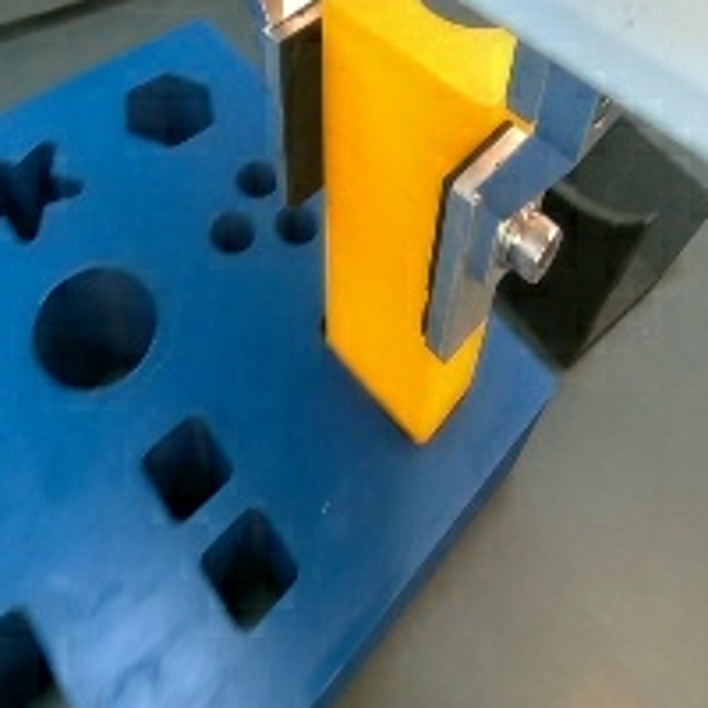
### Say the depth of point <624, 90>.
2.8 inches

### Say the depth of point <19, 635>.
6.2 inches

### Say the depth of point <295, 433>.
7.3 inches

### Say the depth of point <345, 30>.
5.0 inches

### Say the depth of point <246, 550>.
7.5 inches

